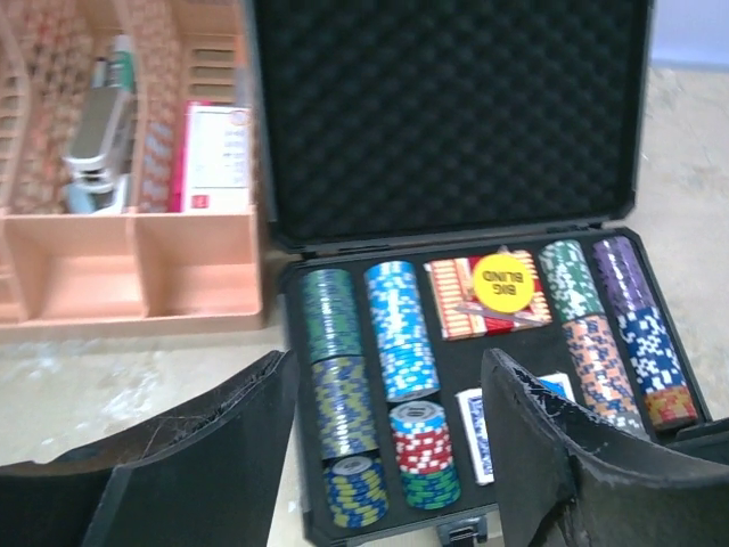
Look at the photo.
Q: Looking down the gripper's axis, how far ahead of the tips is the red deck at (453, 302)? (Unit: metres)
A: 0.167 metres
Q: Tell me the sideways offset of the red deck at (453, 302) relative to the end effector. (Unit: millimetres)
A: right by 39 millimetres
